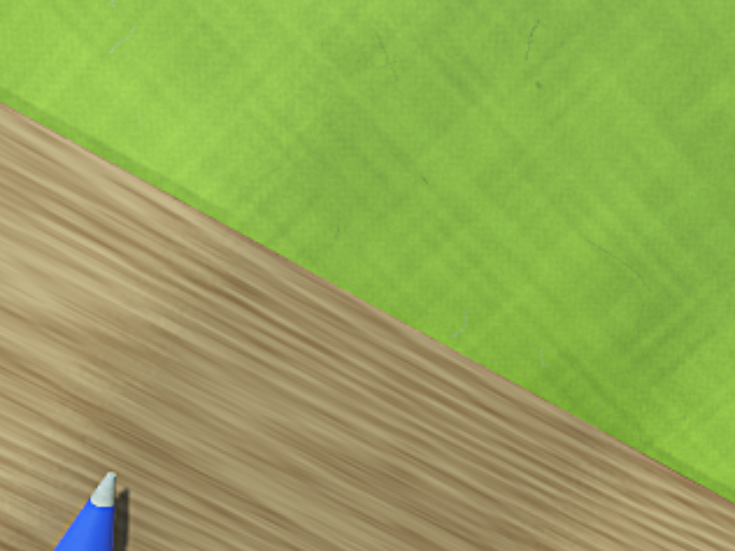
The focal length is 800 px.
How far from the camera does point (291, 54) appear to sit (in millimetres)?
154

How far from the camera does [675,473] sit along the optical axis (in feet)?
0.538

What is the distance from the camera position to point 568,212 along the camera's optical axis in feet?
0.511

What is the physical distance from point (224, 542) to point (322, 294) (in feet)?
0.196

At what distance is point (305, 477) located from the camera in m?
0.171

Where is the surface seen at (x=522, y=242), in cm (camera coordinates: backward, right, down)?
(-15.8, 3.1, -0.7)

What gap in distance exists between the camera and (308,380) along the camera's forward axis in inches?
6.53

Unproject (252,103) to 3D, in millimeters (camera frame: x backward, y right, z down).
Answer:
(-156, -22, -33)

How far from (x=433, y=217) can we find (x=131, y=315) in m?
0.064

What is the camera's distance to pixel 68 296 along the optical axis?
0.166 metres

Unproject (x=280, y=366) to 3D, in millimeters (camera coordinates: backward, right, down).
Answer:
(-166, -18, 19)

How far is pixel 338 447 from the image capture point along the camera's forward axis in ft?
0.553

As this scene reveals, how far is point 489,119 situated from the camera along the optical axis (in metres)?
0.153

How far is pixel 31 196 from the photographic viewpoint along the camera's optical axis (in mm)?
162
